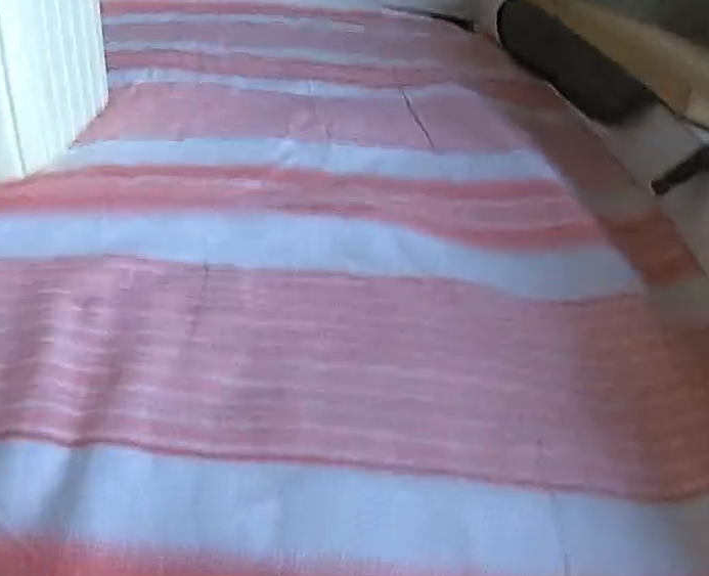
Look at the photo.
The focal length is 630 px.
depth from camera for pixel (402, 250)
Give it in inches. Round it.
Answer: approximately 9 inches
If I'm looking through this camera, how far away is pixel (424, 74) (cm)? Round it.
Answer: approximately 43 centimeters
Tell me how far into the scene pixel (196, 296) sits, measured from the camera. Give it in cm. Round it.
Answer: approximately 20 centimeters
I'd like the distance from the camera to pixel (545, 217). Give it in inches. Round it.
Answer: approximately 10 inches
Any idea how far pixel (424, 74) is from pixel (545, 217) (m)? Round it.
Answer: approximately 0.20 meters
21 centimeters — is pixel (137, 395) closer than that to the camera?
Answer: yes
